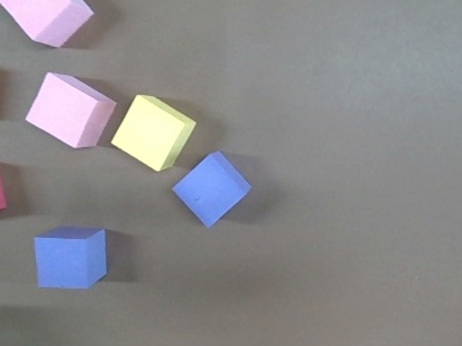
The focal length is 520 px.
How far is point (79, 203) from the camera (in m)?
0.645
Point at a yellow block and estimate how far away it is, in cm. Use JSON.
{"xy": [152, 132], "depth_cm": 56.8}
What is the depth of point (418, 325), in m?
0.671
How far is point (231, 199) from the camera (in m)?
0.580
